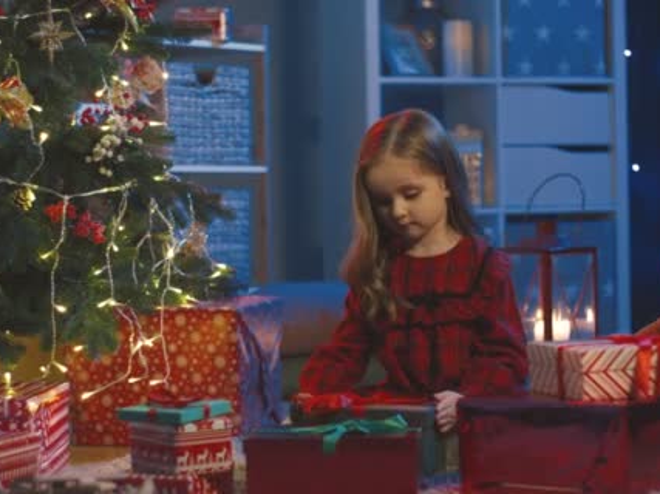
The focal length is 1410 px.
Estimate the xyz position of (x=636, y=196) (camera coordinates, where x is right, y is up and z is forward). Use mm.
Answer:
(991, 163, 4569)

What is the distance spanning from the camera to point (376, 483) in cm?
223

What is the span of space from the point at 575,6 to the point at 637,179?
2.02ft

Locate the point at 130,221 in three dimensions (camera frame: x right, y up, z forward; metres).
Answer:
(-0.43, 0.06, 3.04)

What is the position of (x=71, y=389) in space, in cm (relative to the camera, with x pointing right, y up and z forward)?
(-58, -32, 313)

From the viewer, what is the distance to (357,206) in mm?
2743

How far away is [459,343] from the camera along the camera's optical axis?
2642 millimetres

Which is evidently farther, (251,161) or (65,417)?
(251,161)

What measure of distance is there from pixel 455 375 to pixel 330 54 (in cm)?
212

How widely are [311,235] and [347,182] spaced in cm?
44

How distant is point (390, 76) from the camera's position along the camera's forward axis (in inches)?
167

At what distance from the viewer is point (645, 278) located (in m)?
4.58

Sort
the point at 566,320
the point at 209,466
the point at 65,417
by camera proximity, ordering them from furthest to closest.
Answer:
the point at 566,320
the point at 65,417
the point at 209,466

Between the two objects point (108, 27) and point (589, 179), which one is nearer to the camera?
point (108, 27)

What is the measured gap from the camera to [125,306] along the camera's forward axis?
3.03 metres

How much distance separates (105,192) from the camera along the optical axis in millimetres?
2994

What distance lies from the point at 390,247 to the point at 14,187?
78 cm

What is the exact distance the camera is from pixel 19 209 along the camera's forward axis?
282 cm

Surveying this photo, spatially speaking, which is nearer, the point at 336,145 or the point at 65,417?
the point at 65,417

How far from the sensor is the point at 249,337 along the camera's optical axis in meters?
3.13

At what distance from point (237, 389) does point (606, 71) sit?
73.9 inches

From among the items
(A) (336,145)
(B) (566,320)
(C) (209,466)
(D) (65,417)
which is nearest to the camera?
(C) (209,466)

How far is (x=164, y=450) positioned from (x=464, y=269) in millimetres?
704
